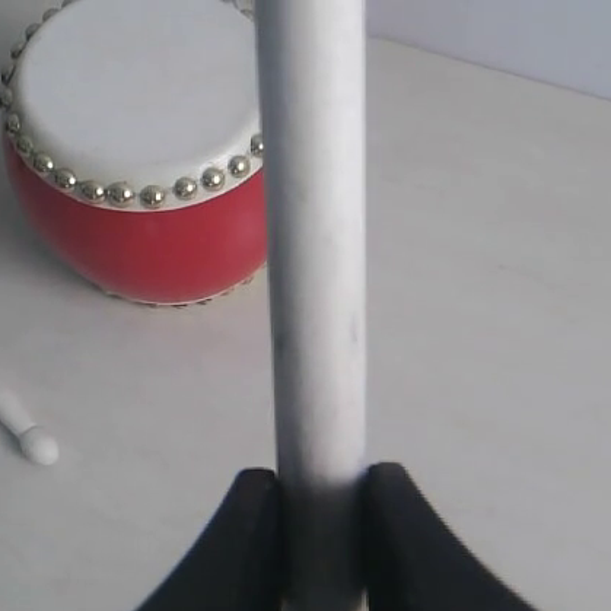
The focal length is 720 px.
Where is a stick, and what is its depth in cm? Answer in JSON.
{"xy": [312, 40], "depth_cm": 8.7}
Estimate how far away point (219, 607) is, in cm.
7.7
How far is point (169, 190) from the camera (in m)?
0.282
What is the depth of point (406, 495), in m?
0.103
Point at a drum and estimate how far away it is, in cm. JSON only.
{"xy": [130, 95], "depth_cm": 29.3}
